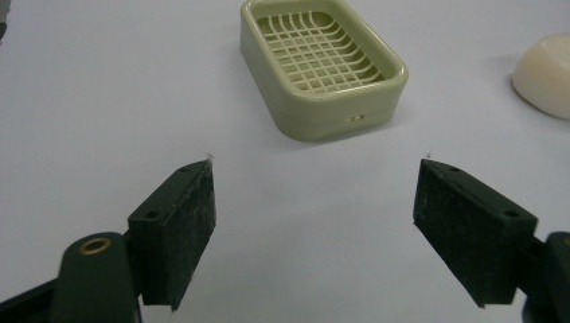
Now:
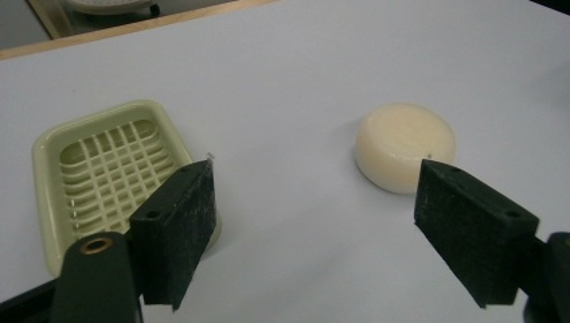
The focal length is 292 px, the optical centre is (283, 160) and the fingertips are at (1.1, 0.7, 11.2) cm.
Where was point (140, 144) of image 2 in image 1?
[319, 31]
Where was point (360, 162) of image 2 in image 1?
[520, 86]
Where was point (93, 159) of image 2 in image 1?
[281, 35]
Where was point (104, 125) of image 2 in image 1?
[290, 8]
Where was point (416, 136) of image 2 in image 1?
out of view
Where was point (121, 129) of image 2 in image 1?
[301, 16]
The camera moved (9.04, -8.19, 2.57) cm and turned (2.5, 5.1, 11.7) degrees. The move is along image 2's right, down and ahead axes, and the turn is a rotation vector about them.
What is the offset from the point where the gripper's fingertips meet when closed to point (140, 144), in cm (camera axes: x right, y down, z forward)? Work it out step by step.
In image 1: (319, 31)
Lens distortion: small
Corrected for the turn = (319, 31) rotated by (-2.5, -5.1, -11.7) degrees = (268, 44)
Disparity in x = 268 - 140 = 128 px
Pixels from centre = 268 - 283 = -15 px
Depth = (focal length * move right - pixels from centre * move ahead) / disparity = (292 * 9.04 - (-15) * 2.57) / 128 = (2639.68 - (-38.55)) / 128 = 2678.23 / 128 = 20.9 cm
Right of the camera = (x - centre x) * depth / focal length = (140 - 283) * 20.9 / 292 = -10.2 cm
Down from the camera = (y - centre y) * depth / focal length = (144 - 160) * 20.9 / 292 = -1.1 cm
From the fingertips = (right, down, depth) - fingertips = (-10.2, -1.1, 20.9) - (1.1, 0.7, 11.2) = (-11.3, -1.8, 9.7) cm
Between the fingers? no
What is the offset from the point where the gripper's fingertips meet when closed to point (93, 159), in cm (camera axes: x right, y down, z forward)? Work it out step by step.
In image 1: (281, 35)
Lens distortion: small
Corrected for the turn = (281, 35) rotated by (-2.5, -5.1, -11.7) degrees = (231, 54)
Disparity in x = 231 - 93 = 138 px
Pixels from centre = 231 - 283 = -52 px
Depth = (focal length * move right - pixels from centre * move ahead) / disparity = (292 * 9.04 - (-52) * 2.57) / 138 = (2639.68 - (-133.64)) / 138 = 2773.32 / 138 = 20.1 cm
Right of the camera = (x - centre x) * depth / focal length = (93 - 283) * 20.1 / 292 = -13.1 cm
Down from the camera = (y - centre y) * depth / focal length = (159 - 160) * 20.1 / 292 = -0.1 cm
From the fingertips = (right, down, depth) - fingertips = (-13.1, -0.1, 20.1) - (1.1, 0.7, 11.2) = (-14.2, -0.8, 8.9) cm
Between the fingers? no
